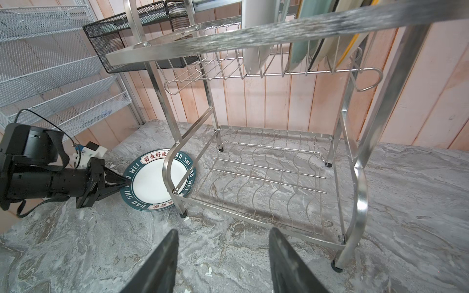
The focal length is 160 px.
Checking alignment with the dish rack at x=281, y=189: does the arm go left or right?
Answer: right
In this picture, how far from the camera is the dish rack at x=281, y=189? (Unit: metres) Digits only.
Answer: 0.407
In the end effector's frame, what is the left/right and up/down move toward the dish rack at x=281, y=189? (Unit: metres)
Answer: right: 0.137; down: 0.188
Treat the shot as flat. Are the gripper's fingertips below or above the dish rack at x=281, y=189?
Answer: below
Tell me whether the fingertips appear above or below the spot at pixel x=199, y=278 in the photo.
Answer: above
